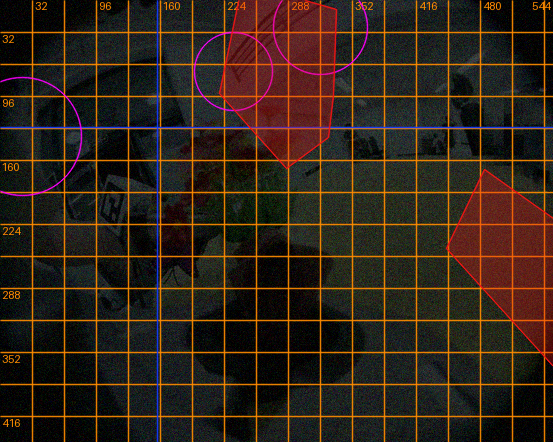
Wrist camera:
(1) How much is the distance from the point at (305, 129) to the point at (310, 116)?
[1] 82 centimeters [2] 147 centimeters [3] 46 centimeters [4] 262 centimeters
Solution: [1]
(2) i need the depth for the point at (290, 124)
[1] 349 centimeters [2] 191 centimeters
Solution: [1]
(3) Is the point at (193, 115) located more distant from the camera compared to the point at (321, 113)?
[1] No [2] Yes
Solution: [1]
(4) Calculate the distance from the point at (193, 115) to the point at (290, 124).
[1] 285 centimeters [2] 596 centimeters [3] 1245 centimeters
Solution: [1]
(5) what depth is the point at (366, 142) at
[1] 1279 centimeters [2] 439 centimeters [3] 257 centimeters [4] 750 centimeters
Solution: [2]
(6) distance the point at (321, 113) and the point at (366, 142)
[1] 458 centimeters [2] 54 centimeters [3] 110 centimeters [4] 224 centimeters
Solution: [4]
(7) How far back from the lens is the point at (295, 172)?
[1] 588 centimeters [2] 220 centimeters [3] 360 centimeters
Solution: [3]
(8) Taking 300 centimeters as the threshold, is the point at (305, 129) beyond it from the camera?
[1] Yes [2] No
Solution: [1]
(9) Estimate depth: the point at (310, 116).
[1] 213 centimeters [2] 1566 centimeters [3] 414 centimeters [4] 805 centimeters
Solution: [3]
